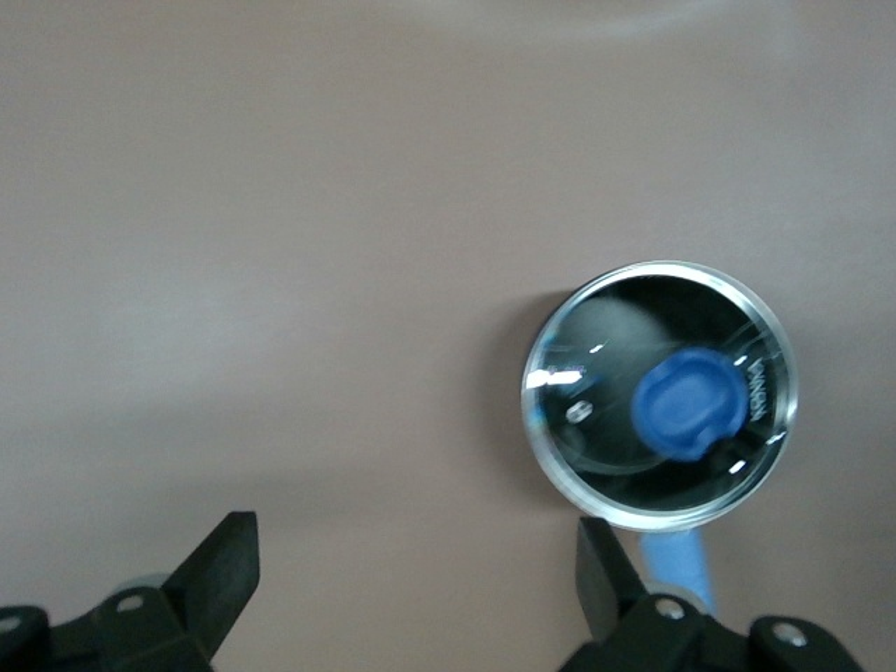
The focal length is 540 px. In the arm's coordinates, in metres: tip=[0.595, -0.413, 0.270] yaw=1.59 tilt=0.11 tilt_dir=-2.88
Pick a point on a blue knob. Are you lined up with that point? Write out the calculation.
Blue knob: pixel (692, 399)
Going straight down, the gripper lands at: (450, 425)
Error right in the image ≈ 0.158 m
Error up in the image ≈ 0.026 m
Image right, in the arm's axes = (cos(yaw), sin(yaw)) = (cos(1.59), sin(1.59)) = (-0.019, 1.000)
Image up, in the arm's axes = (-sin(yaw), cos(yaw)) = (-1.000, -0.019)
Move = error right · image right + error up · image up = 0.158 · (-0.019, 1.000) + 0.026 · (-1.000, -0.019) = (-0.029, 0.158) m
Goal = tip + move = (0.595, -0.413) + (-0.029, 0.158) = (0.566, -0.255) m
Distance to move = √((-0.029)² + 0.158²) = 0.161 m
Lined up (within 0.02 m)? 0.161 ≥ 0.02, so no
